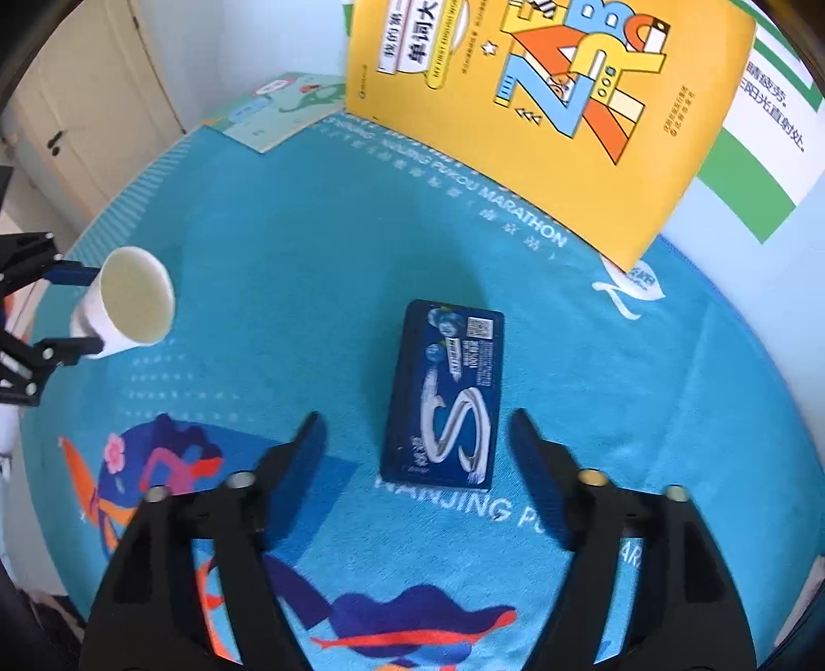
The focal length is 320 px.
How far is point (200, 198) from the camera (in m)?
0.240
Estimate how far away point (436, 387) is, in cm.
14.3
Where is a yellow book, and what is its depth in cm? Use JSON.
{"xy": [594, 108], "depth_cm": 13.8}
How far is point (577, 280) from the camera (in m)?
0.189
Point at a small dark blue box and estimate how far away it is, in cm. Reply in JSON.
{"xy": [442, 425], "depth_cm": 13.7}
